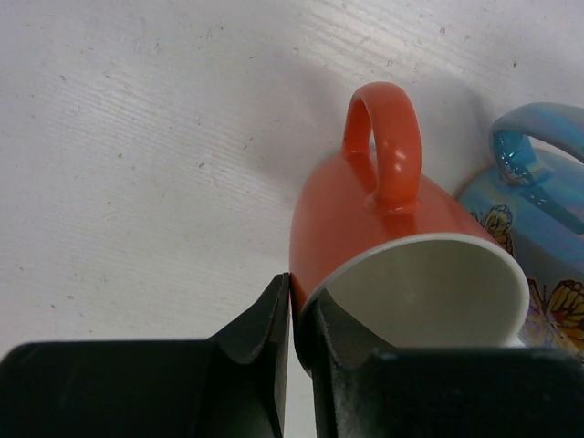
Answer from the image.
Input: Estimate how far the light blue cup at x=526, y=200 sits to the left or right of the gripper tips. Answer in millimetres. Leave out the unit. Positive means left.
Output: -108
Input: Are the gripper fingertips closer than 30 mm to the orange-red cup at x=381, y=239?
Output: no
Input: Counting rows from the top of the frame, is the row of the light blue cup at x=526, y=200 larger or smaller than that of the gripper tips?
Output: smaller
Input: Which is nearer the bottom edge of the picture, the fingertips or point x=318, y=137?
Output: the fingertips
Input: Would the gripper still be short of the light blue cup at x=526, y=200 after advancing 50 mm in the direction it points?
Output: no
